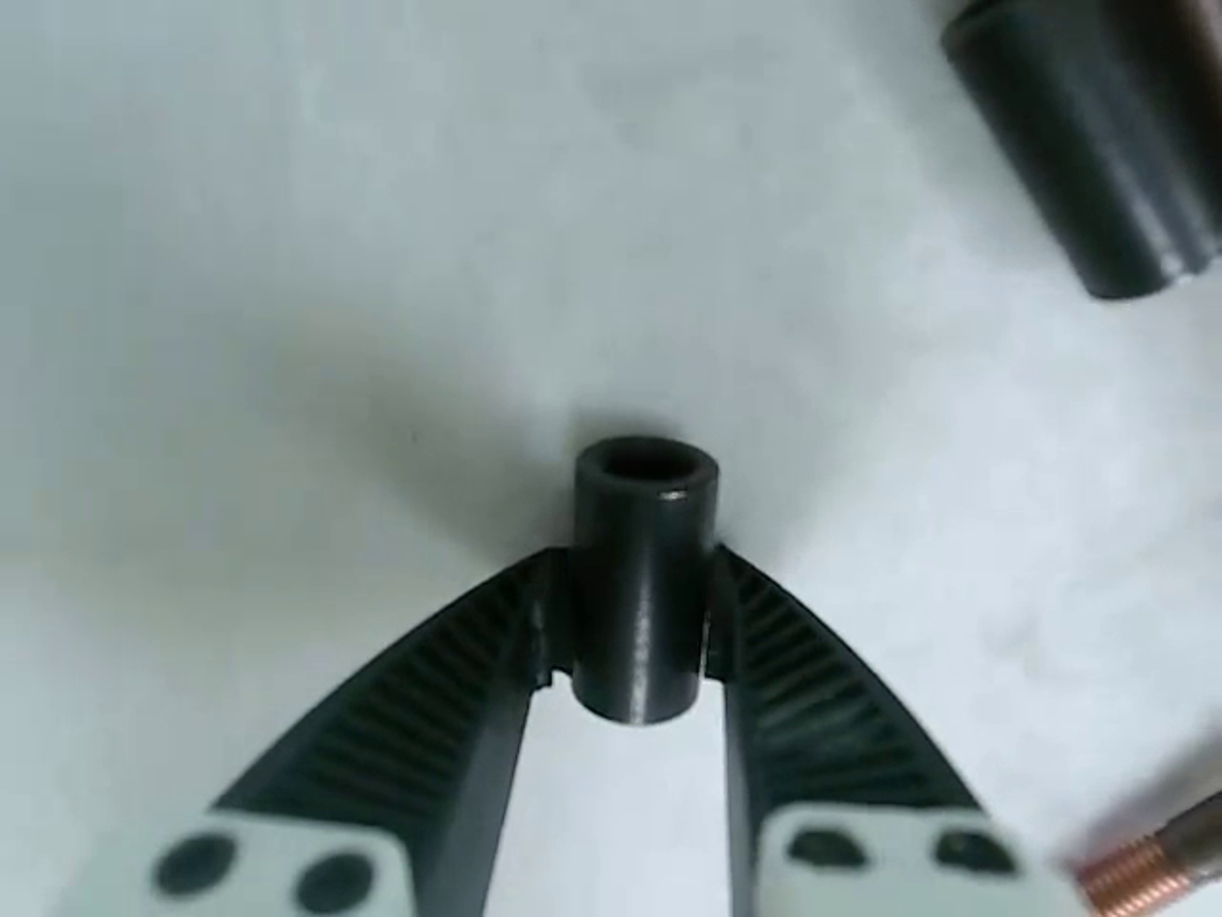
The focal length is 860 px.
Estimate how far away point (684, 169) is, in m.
0.12
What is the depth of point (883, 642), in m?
0.15
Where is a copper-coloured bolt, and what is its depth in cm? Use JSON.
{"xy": [1154, 870], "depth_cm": 15.7}
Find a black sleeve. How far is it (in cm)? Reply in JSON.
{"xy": [644, 512], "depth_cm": 11.8}
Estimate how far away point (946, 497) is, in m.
0.14
